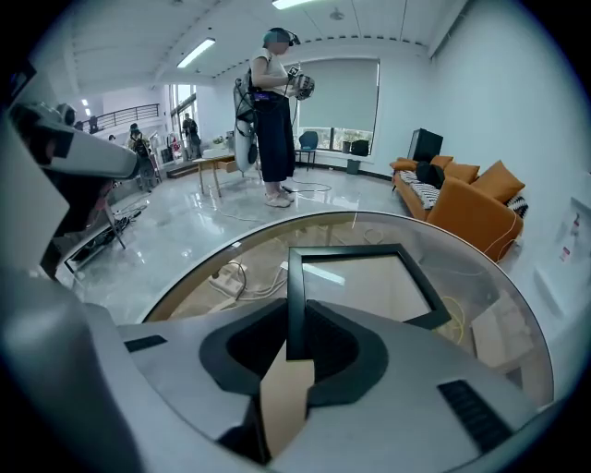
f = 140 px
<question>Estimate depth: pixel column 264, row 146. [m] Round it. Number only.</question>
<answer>0.9</answer>
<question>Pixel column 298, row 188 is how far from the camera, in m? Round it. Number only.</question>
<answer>1.7</answer>
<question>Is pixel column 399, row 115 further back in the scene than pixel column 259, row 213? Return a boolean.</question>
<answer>true</answer>
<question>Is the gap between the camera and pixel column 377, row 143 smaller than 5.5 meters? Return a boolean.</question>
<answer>true</answer>
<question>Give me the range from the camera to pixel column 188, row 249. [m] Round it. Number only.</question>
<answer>0.8</answer>
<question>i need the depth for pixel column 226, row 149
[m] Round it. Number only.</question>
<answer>1.5</answer>
